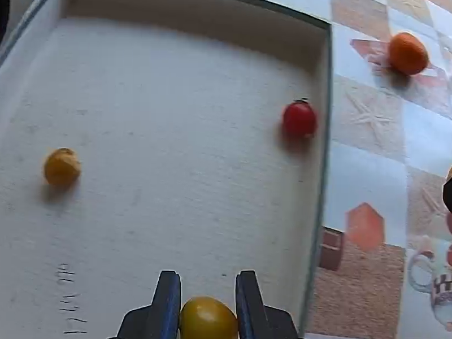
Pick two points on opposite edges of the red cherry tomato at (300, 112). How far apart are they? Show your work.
Physical size ≈ 2.4 cm
Opposite edges: (300, 99), (300, 137)
Size in pixels = 137 - 99 = 38 px
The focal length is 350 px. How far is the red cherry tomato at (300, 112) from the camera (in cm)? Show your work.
Depth = focal length × physical size / size in pixels = 350 × 2.4 / 38 = 22.1 cm
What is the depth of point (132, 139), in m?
0.21
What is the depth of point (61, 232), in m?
0.18
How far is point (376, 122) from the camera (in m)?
0.24
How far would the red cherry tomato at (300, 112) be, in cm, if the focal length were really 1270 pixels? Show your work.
Depth = focal length × physical size / size in pixels = 1270 × 2.4 / 38 = 80.2 cm
